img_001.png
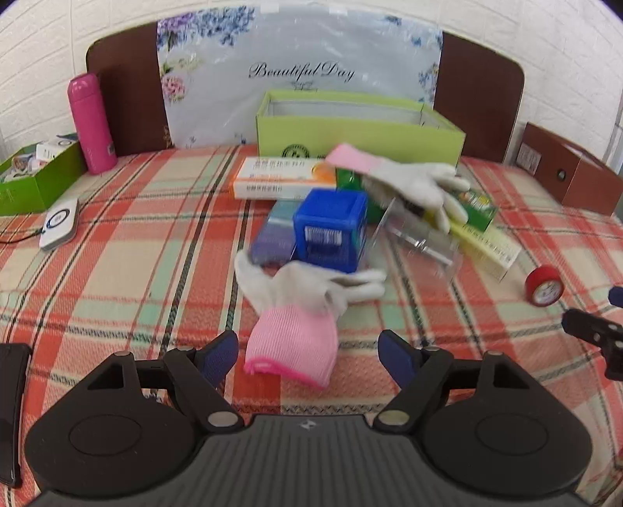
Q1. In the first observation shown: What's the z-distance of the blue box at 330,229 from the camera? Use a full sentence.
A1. Looking through the camera, the blue box at 330,229 is about 22.7 centimetres away.

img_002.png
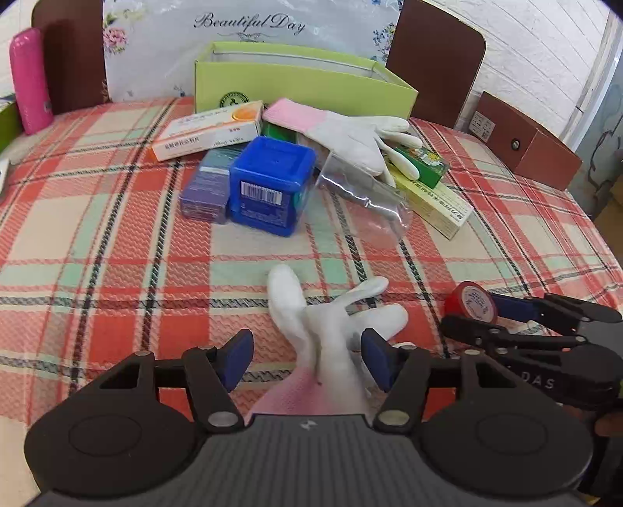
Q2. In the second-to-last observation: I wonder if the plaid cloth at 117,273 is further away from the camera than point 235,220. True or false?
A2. False.

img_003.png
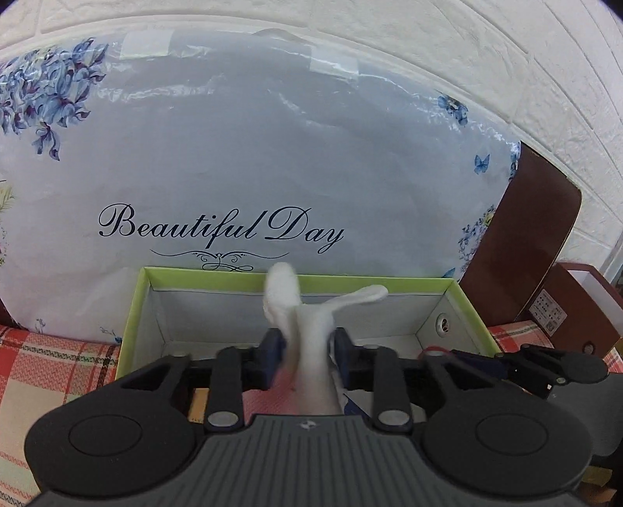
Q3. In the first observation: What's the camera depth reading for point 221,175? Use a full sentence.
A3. From the lens, point 221,175 is about 37.8 centimetres away.

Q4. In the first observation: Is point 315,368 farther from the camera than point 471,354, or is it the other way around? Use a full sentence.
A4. Of point 315,368 and point 471,354, the more remote from the camera is point 471,354.

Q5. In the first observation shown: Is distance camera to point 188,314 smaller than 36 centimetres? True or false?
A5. True.

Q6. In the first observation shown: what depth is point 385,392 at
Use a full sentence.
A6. The camera sees point 385,392 at a depth of 18.1 centimetres.

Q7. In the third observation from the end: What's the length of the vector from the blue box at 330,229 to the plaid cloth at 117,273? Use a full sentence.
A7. The actual distance between the blue box at 330,229 and the plaid cloth at 117,273 is close to 21.4 centimetres.

